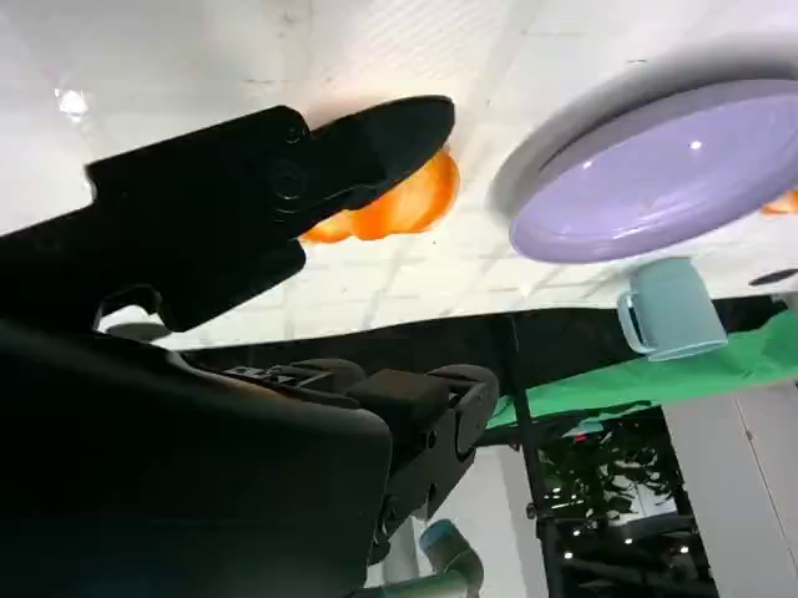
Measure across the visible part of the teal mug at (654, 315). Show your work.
Physical span ≈ 9.0 cm
Edges: (622, 327), (708, 296)
Apparent span = sqrt((708 - 622)^2 + (327 - 296)^2) = 91 px
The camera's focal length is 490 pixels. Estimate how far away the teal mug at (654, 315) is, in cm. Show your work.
Depth = focal length * physical span / apparent span = 490 * 9.0 / 91 = 48.5 cm
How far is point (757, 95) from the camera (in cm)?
22.2
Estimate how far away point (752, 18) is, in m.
0.21
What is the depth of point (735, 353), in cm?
96.7
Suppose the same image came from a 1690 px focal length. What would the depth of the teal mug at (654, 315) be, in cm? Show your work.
Depth = focal length * physical span / apparent span = 1690 * 9.0 / 91 = 167.1 cm
